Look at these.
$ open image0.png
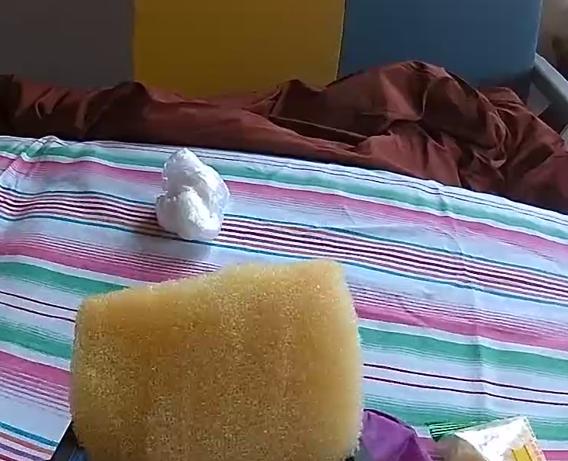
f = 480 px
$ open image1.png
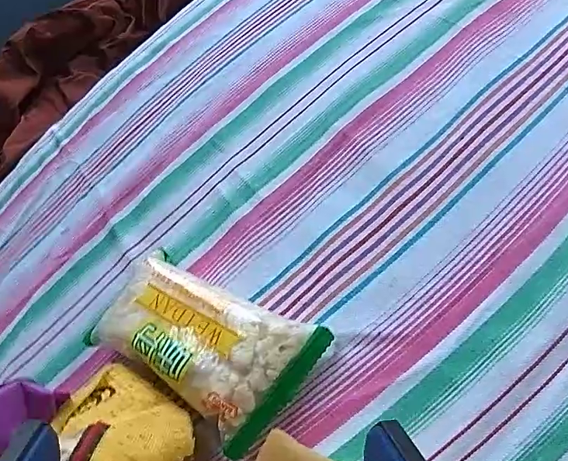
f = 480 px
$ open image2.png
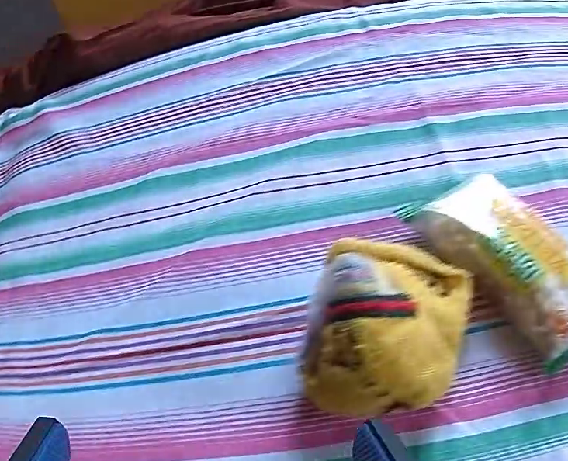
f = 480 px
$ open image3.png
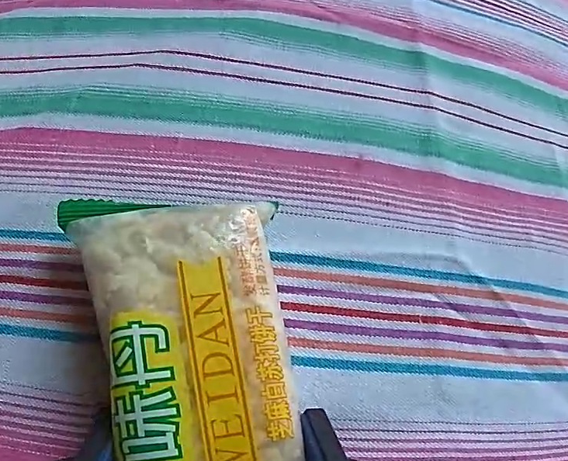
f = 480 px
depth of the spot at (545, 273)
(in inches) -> 6.1
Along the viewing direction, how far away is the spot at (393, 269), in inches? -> 5.7
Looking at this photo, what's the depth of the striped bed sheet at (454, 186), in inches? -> 6.5
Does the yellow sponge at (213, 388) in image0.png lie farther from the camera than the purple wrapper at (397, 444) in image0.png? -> no
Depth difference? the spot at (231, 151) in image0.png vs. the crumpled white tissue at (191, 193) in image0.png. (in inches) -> 4.0
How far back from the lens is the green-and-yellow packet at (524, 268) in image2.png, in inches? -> 7.4
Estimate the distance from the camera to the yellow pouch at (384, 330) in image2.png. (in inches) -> 6.2
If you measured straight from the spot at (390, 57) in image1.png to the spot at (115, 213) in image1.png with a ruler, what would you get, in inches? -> 7.3
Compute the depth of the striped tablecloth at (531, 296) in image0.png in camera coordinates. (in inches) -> 11.6
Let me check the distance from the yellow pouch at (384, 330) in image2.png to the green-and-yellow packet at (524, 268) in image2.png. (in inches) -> 3.1
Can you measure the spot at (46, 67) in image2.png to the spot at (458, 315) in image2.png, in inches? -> 16.2
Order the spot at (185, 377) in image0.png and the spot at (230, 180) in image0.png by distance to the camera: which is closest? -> spot at (185, 377) in image0.png
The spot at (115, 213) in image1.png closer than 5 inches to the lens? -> no
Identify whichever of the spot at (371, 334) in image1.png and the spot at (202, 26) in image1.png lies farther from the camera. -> spot at (202, 26) in image1.png
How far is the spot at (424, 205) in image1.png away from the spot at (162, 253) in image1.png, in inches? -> 5.1
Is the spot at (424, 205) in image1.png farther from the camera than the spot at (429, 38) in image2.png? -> no
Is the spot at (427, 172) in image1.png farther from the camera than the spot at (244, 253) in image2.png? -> no
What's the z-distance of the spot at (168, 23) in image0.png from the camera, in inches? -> 31.4
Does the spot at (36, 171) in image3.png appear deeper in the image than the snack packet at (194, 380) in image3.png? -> yes
